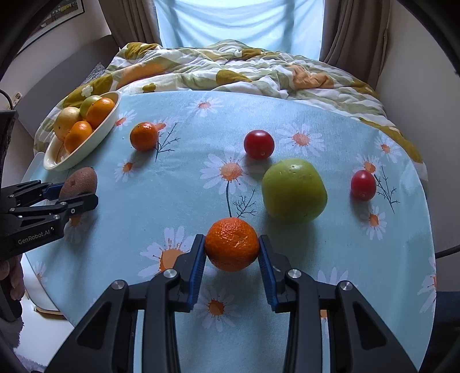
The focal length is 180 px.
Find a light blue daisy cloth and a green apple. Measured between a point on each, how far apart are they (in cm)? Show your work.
Light blue daisy cloth: pixel (158, 198), depth ≈ 16.7 cm
Green apple: pixel (294, 194), depth ≈ 11.3 cm
Offset across the image ≈ 11.5 cm
Depth offset = 16.7 − 11.3 = 5.4 cm
Distance = √(offset across the image² + depth offset²) = √(11.5² + 5.4²) = 12.7 cm
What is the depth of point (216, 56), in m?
0.745
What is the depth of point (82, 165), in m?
0.204
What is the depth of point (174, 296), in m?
0.065
